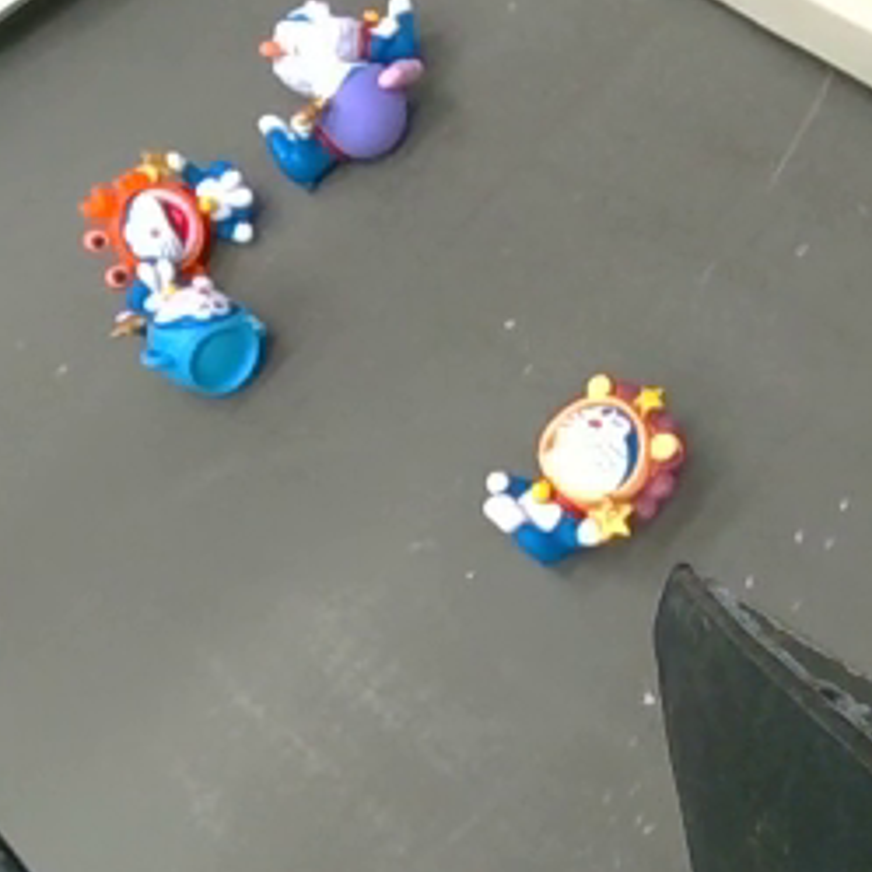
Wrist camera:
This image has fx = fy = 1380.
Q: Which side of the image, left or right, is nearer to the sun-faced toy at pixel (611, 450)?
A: right
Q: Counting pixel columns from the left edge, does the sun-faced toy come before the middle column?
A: no
